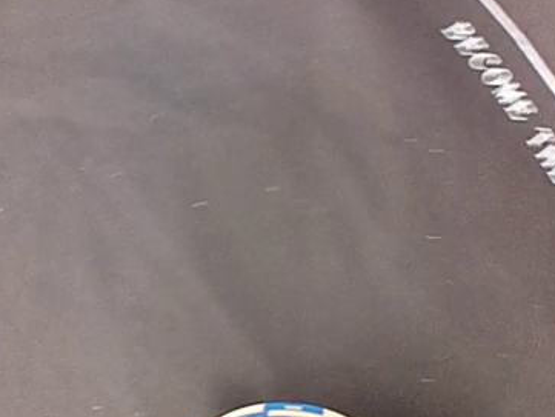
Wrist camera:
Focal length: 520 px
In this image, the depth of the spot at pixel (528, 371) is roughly 0.12 m.
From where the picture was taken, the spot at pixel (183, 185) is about 0.13 m away.
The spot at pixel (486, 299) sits 0.12 m from the camera.
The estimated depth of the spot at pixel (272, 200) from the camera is 0.13 m.
